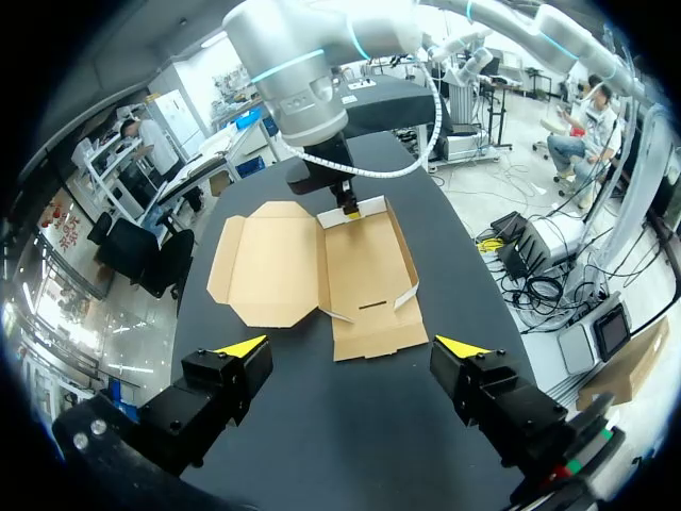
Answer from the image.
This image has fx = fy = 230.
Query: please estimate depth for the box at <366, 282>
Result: In this image, the depth of the box at <366, 282> is roughly 38.0 cm.
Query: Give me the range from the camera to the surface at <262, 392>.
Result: The camera sees the surface at <262, 392> at a depth of 30.6 cm.
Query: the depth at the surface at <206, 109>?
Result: From where the picture was taken, the surface at <206, 109> is about 292.7 cm away.
